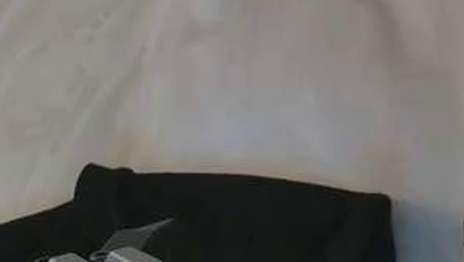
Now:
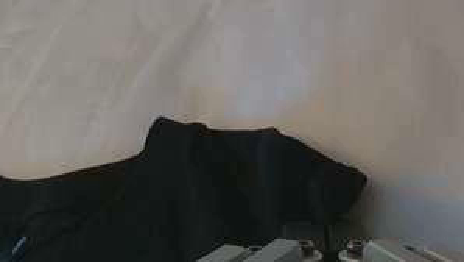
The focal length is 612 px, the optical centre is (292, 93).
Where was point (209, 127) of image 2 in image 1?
[135, 171]
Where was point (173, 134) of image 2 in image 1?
[101, 180]
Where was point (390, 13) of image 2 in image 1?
[298, 56]
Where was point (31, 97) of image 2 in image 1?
out of view
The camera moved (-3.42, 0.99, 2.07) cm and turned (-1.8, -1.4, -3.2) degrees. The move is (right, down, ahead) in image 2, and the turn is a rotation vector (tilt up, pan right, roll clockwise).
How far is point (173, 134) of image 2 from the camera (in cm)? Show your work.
Same point in image 1: (101, 180)
Lens distortion: small
Corrected for the turn = (101, 180) rotated by (1.8, 1.4, 3.2) degrees = (114, 150)
Parallax in x = 114 - 173 = -59 px
Pixels from centre = 114 - 292 = -178 px
Depth = (focal length × move right - pixels from centre × move ahead) / parallax = (612 × (-3.42) - (-178) × 2.07) / (-59) = (-2093.04 - (-368.46)) / (-59) = -1724.58 / (-59) = 29.2 cm
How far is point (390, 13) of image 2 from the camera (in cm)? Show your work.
Same point in image 1: (298, 56)
Lens distortion: small
Corrected for the turn = (298, 56) rotated by (1.8, 1.4, 3.2) degrees = (316, 37)
Parallax in x = 316 - 390 = -74 px
Pixels from centre = 316 - 292 = 24 px
Depth = (focal length × move right - pixels from centre × move ahead) / parallax = (612 × (-3.42) - 24 × 2.07) / (-74) = (-2093.04 - 49.68) / (-74) = -2142.72 / (-74) = 29.0 cm
